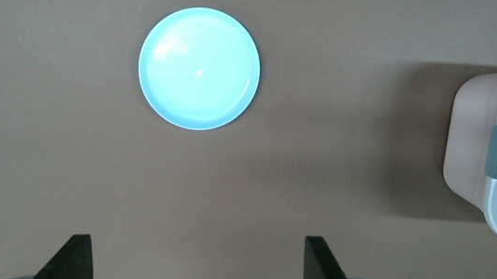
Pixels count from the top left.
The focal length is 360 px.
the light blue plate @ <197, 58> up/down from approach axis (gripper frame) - up 5 inches
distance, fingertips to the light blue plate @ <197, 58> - 17 inches
